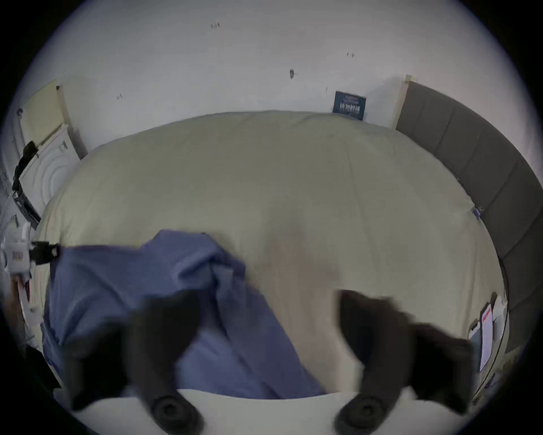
In the depth comparison of the surface at [174, 163] and the surface at [333, 249], the closer one is the surface at [333, 249].
Between the surface at [405, 240] and the surface at [362, 170], the one closer to the camera is the surface at [405, 240].
The distance between the lens and the surface at [193, 153] is 29.9cm.
In camera coordinates, the surface at [274, 293] has a depth of 14.8cm.
The surface at [280, 307] has a depth from the camera of 14.0cm.
The vector from the surface at [274, 293] to the surface at [174, 163] has a length of 30.6cm.
